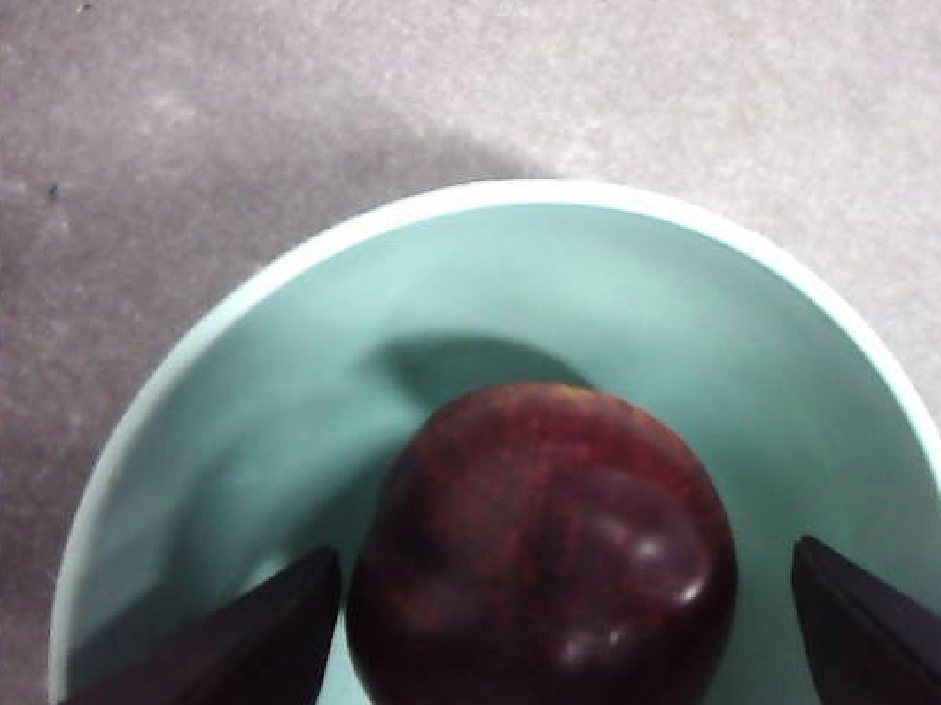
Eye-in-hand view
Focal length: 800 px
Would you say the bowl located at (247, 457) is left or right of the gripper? Easy: left.
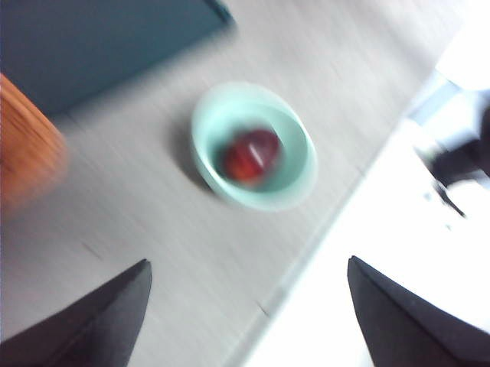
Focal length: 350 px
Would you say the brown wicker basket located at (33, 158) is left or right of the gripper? Easy: left.
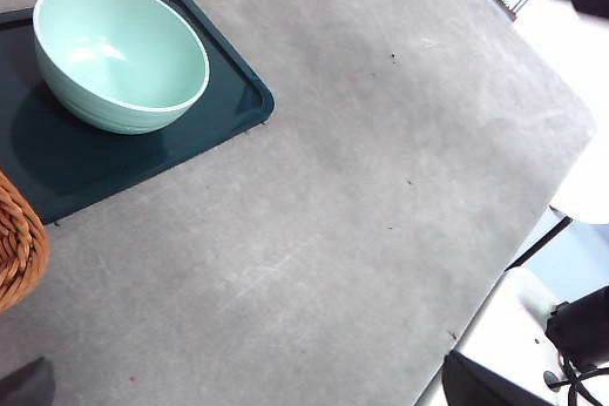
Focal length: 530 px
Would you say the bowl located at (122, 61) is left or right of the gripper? Easy: left.
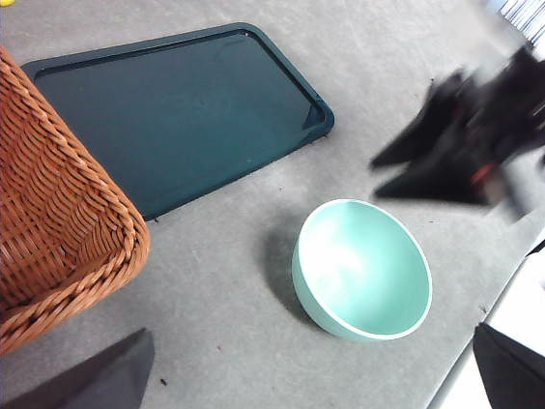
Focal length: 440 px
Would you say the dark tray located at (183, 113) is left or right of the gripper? Easy: left.
